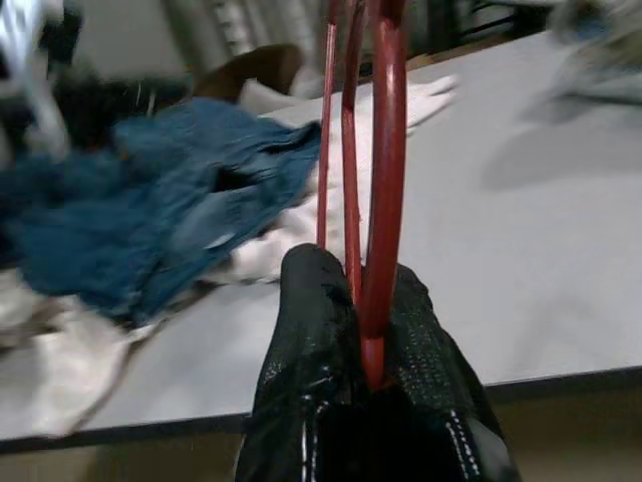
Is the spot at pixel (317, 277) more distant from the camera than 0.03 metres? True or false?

true

